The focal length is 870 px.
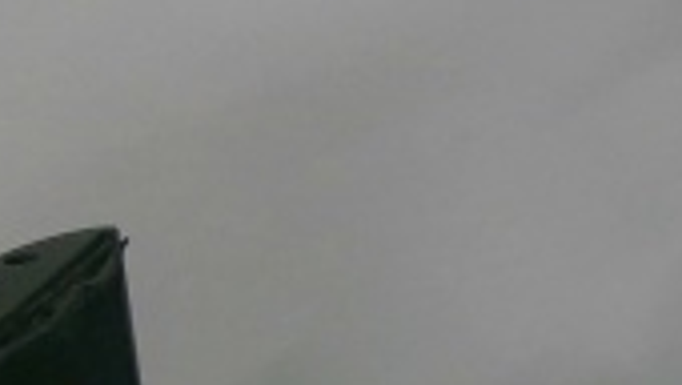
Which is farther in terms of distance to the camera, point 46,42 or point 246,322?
point 46,42

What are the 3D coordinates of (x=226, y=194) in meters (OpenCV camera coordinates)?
(-0.017, 0.001, 0.141)

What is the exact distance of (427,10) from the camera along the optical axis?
16.1 centimetres

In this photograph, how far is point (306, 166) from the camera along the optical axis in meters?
0.14

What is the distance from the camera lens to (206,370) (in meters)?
0.13

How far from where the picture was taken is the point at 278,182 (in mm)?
142

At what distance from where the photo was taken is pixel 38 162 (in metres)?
0.15

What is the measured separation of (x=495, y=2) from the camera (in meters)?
0.16

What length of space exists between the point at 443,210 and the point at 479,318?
0.02 m

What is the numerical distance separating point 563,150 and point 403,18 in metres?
0.04

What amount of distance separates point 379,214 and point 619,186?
0.04 metres

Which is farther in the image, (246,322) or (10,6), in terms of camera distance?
(10,6)

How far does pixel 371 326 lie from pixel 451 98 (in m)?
0.04

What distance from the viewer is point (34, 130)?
0.15m

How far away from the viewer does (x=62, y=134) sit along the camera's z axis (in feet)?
0.49

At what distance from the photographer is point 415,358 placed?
125 millimetres

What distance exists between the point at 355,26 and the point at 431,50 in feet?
0.05

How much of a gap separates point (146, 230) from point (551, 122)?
0.223ft

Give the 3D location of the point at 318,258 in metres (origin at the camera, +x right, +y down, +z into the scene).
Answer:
(-0.003, 0.010, 0.135)

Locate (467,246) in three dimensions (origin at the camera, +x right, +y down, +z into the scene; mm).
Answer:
(20, 9, 134)
